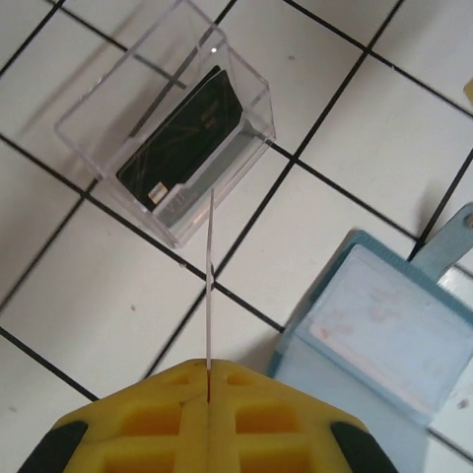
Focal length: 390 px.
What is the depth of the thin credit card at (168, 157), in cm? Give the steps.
Actual span ~ 8.5 cm
Edges: (134, 195), (232, 88)
Span in pixels = sqrt((232 - 134)**2 + (195 - 88)**2) = 145 px
Depth = focal length * actual span / span in pixels = 390 * 8.5 / 145 = 22.9 cm
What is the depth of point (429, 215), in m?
0.26
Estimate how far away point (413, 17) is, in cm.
28.2
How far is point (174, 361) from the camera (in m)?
0.24
